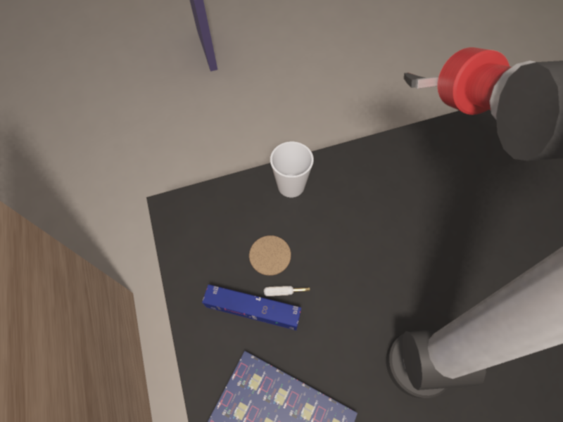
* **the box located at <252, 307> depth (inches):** 28.4
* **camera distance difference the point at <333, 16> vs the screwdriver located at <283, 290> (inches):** 51.9
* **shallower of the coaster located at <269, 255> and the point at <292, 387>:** point at <292, 387>
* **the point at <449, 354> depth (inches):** 19.6
